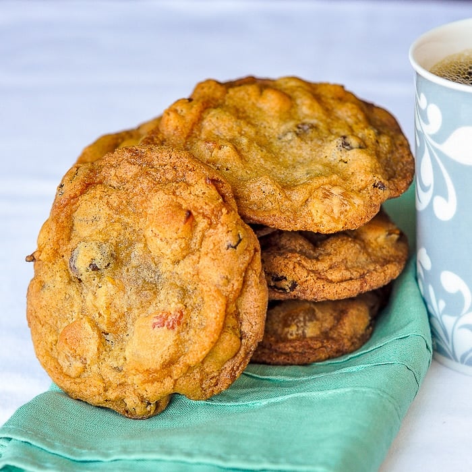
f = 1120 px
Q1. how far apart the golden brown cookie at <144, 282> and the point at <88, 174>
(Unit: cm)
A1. 4.8 centimetres

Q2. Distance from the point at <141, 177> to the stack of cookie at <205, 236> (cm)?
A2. 3.3 centimetres

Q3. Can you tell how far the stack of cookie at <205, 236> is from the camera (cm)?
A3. 37.3 centimetres

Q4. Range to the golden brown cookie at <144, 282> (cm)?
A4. 37.7 centimetres

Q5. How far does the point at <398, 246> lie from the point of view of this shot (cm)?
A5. 42.6 centimetres

